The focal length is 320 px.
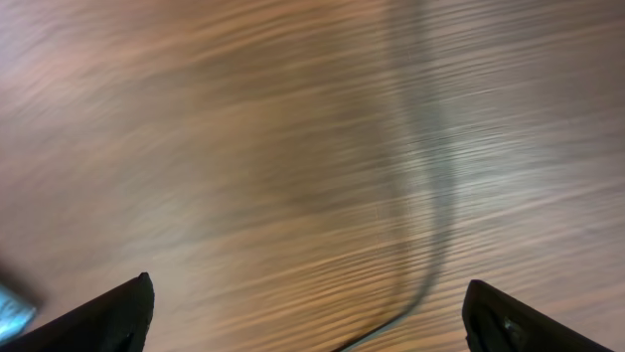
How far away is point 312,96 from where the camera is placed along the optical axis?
0.136 meters

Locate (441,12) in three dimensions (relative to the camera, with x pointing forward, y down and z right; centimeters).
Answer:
(12.9, -6.6, 5.2)

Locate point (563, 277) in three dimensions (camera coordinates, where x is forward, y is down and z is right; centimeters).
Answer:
(22.9, 7.3, 17.9)

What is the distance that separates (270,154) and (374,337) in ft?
0.522

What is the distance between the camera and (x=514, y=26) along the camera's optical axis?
0.447 ft

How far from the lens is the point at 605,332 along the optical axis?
10.93 inches

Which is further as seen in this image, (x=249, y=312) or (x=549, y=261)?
(x=549, y=261)

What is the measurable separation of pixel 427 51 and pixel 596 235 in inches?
7.19

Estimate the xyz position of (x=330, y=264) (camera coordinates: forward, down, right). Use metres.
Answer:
(0.185, 0.051, 0.010)

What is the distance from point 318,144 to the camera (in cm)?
14.7

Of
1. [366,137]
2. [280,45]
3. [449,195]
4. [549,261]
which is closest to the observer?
[280,45]

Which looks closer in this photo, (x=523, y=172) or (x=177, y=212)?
(x=177, y=212)

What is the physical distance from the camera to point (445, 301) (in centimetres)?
21.9

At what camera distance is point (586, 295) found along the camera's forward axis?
0.245 m

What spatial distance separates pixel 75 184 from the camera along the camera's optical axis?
137 mm

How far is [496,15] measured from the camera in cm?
13.3

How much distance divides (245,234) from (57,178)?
3.36 inches

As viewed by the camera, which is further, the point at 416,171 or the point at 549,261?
the point at 549,261

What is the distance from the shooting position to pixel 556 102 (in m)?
0.158

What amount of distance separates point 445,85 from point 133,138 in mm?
136

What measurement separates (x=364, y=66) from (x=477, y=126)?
2.63 inches

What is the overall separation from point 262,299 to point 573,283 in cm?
22.5

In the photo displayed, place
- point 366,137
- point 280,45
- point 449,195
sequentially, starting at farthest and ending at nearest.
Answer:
point 449,195 → point 366,137 → point 280,45
